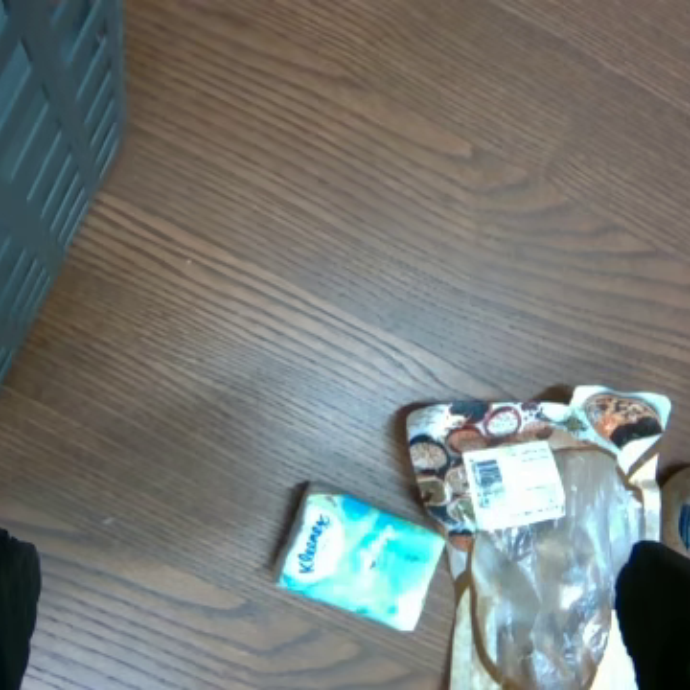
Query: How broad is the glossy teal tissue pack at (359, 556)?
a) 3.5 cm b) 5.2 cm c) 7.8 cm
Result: b
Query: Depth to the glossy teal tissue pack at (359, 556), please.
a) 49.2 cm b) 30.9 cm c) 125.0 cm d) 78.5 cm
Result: b
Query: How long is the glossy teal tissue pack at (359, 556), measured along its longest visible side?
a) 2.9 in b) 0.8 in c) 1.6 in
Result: a
